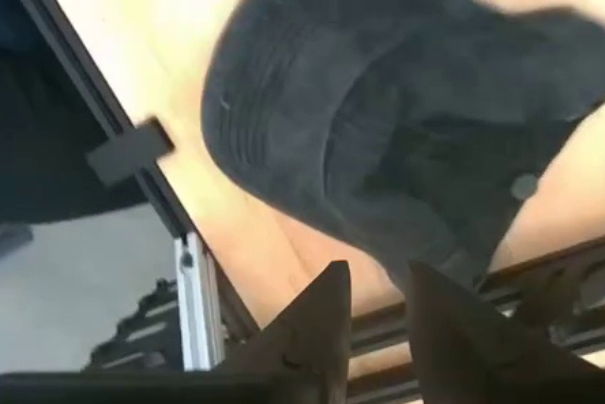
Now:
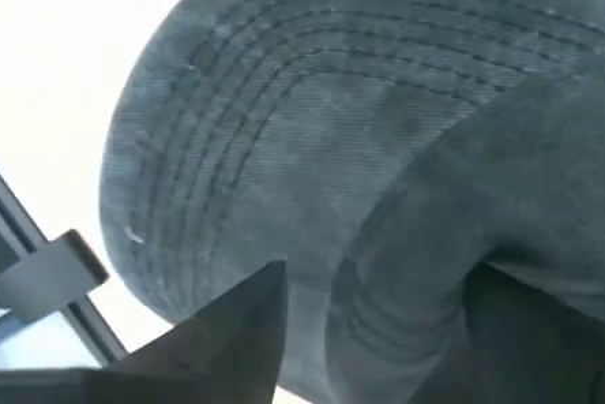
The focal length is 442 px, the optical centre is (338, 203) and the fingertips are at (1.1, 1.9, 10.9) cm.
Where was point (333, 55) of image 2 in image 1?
[335, 15]
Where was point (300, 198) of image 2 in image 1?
[317, 82]
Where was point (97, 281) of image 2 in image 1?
[168, 150]
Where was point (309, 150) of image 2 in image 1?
[323, 58]
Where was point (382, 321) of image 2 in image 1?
[363, 131]
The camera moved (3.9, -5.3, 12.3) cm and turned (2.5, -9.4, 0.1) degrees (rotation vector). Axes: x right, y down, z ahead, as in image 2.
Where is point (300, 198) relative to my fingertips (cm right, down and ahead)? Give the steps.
In image 1: (317, 82)
Lens distortion: small
With the camera's turn undone = (317, 82) rotated by (-2.5, 9.4, -0.1) degrees = (389, 102)
Parallax in y = 102 − 198 = -96 px
Pixels from centre = 102 − 203 = -101 px
Depth = (focal length × move down − pixels from centre × move ahead) ÷ parallax = (442 × (-5.3) − (-101) × 12.3) ÷ (-96) = (-2342.6 − (-1242.3)) ÷ (-96) = -1100.3 ÷ (-96) = 11.5 cm
Right of the camera = (x − centre x) × depth ÷ focal length = (300 − 338) × 11.5 ÷ 442 = -1.0 cm
Down from the camera = (y − centre y) × depth ÷ focal length = (198 − 203) × 11.5 ÷ 442 = -0.1 cm
Offset = (right, down, depth) − fingertips = (-1.0, -0.1, 11.5) − (1.1, 1.9, 10.9) = (-2.1, -2.0, 0.6) cm
Is that point where the fingertips would close? maybe
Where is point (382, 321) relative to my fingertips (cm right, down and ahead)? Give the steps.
In image 1: (363, 131)
Lens distortion: small
With the camera's turn undone = (363, 131) rotated by (-2.5, 9.4, -0.1) degrees = (437, 149)
Parallax in y = 149 − 321 = -172 px
Pixels from centre = 149 − 203 = -54 px
Depth = (focal length × move down − pixels from centre × move ahead) ÷ parallax = (442 × (-5.3) − (-54) × 12.3) ÷ (-172) = (-2342.6 − (-664.2)) ÷ (-172) = -1678.4 ÷ (-172) = 9.8 cm
Right of the camera = (x − centre x) × depth ÷ focal length = (382 − 338) × 9.8 ÷ 442 = 1.0 cm
Down from the camera = (y − centre y) × depth ÷ focal length = (321 − 203) × 9.8 ÷ 442 = 2.6 cm
Offset = (right, down, depth) − fingertips = (1.0, 2.6, 9.8) − (1.1, 1.9, 10.9) = (-0.1, 0.7, -1.1) cm
Is that point where the fingertips would close? yes
